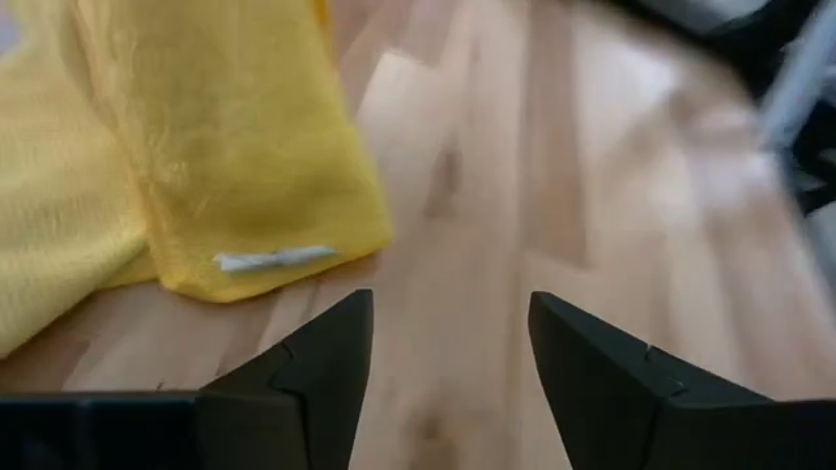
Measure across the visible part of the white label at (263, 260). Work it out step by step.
Real size ≈ 3.8 cm
Edges: (219, 264), (332, 255)
Apparent size = √((332 − 219)² + (264 − 255)²) = 113 px
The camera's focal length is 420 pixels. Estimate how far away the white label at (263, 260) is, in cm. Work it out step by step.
Depth = focal length × real size / apparent size = 420 × 3.8 / 113 = 14.1 cm
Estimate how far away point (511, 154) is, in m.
0.238
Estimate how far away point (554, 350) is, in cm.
8.9
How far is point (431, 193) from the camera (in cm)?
20.2
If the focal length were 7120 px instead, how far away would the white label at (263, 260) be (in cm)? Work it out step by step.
Depth = focal length × real size / apparent size = 7120 × 3.8 / 113 = 239.4 cm
